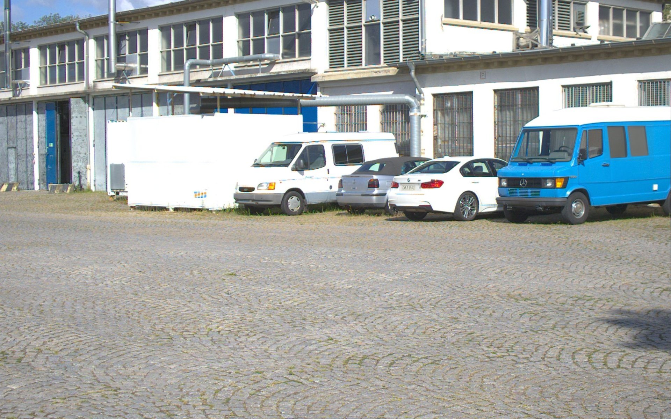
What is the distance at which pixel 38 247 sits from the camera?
19733mm

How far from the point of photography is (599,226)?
77.1ft

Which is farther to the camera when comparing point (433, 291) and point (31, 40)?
point (31, 40)

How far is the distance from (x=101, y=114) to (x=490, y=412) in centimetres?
4551

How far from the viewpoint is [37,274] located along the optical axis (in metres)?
14.8

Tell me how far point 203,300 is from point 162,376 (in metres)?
3.67

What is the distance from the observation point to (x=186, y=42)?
1842 inches

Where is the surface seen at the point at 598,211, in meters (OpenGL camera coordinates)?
(5.43, -0.12, -24.51)

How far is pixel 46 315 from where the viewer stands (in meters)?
11.2

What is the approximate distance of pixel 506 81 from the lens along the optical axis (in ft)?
111

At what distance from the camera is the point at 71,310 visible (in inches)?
454

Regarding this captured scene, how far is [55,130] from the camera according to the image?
180ft

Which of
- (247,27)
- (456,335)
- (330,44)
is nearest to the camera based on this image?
(456,335)

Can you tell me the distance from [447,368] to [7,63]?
53.0 meters

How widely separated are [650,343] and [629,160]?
15466 millimetres

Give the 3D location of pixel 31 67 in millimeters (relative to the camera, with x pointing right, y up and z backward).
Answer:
(-14193, 6425, -56308)

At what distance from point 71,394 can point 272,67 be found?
3504 centimetres

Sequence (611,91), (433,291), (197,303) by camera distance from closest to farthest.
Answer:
(197,303) → (433,291) → (611,91)

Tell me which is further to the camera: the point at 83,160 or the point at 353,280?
the point at 83,160

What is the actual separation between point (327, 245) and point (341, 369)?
1009 centimetres

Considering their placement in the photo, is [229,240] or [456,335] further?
[229,240]

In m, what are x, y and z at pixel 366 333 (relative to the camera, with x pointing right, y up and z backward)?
(0.29, -1.12, -10.51)

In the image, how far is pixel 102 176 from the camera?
2030 inches
